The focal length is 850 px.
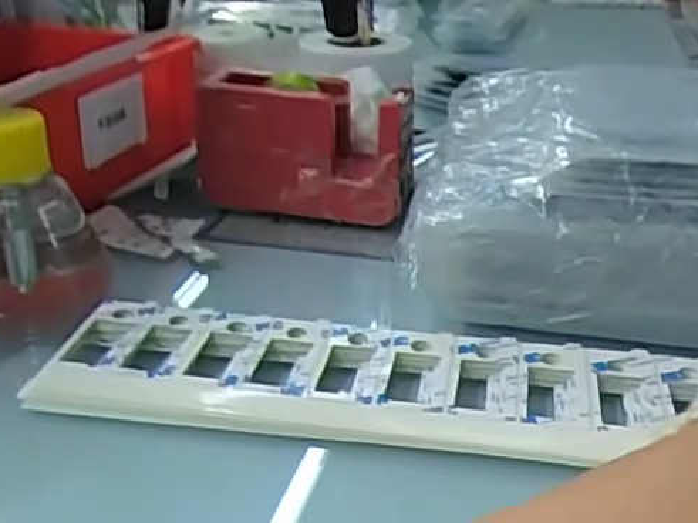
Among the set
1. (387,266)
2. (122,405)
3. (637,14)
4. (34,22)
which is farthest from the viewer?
(637,14)

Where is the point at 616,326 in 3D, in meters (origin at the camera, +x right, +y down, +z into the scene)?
(0.123, 0.030, 0.390)

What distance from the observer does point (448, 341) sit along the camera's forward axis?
38.1 cm

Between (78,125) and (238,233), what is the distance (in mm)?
118

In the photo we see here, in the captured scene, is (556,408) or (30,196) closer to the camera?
(556,408)

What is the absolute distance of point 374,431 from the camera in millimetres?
334

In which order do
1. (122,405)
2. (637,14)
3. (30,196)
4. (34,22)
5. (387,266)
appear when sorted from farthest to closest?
(637,14), (34,22), (387,266), (30,196), (122,405)

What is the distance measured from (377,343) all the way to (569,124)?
136mm

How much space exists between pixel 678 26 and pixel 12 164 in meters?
1.043

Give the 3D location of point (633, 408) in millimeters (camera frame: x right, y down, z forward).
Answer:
(117, 61, 349)

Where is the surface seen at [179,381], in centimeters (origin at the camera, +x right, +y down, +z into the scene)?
(-7.1, 5.0, 35.8)

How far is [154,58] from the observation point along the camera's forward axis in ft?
1.939

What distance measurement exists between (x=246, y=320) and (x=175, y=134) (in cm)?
26.6

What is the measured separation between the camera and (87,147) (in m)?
0.532

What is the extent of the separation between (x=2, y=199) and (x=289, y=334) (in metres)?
0.150

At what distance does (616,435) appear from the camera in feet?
1.064

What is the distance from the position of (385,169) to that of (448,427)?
0.203 metres

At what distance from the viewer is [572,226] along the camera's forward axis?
37.7 centimetres

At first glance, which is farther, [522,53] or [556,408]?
[522,53]

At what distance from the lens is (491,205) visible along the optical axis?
1.253 ft

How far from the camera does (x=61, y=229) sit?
430 mm

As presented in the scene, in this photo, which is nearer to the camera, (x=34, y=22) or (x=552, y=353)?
(x=552, y=353)

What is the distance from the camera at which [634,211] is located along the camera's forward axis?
37.3cm
